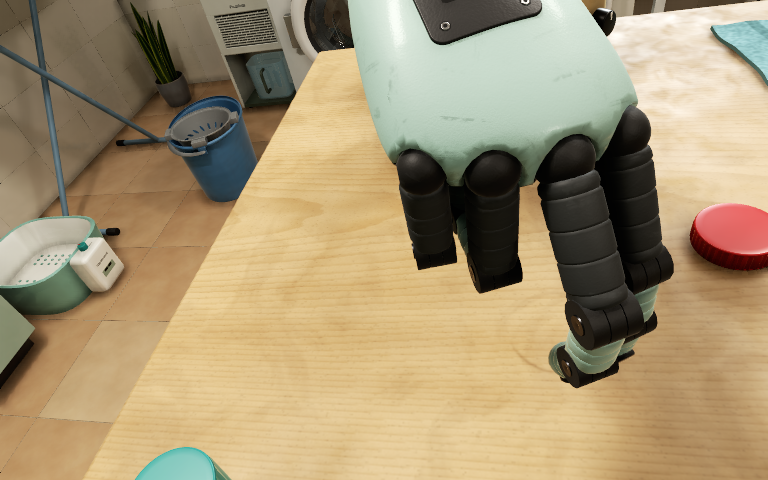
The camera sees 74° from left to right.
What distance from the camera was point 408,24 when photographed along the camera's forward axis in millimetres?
148

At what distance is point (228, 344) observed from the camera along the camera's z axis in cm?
38.5

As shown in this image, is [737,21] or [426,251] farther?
[737,21]

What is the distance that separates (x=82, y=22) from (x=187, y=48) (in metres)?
0.486

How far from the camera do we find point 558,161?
0.140m

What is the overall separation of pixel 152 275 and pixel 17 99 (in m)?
1.003

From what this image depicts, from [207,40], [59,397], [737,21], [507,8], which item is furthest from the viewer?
[207,40]

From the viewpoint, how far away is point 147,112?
2.659 meters

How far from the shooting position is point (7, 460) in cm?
128.9

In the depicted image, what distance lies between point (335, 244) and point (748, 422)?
30.6cm

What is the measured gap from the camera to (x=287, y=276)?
0.426 meters

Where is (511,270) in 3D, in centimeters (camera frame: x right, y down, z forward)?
(4.3, 1.0, 17.4)

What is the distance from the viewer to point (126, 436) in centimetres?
34.3

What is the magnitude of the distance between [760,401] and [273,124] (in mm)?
2235

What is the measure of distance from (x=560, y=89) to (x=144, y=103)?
2.991 metres

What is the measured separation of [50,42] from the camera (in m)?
2.176

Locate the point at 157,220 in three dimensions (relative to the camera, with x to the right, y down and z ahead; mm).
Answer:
(-852, -73, 1933)

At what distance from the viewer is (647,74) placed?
55.1cm

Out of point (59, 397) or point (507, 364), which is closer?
point (507, 364)

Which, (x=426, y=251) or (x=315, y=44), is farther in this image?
(x=315, y=44)

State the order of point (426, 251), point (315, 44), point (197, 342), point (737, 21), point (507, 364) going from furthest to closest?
point (315, 44) → point (737, 21) → point (197, 342) → point (507, 364) → point (426, 251)

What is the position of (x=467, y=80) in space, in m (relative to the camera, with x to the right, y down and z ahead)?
(0.023, -0.044, 0.141)

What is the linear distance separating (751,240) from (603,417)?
168 millimetres
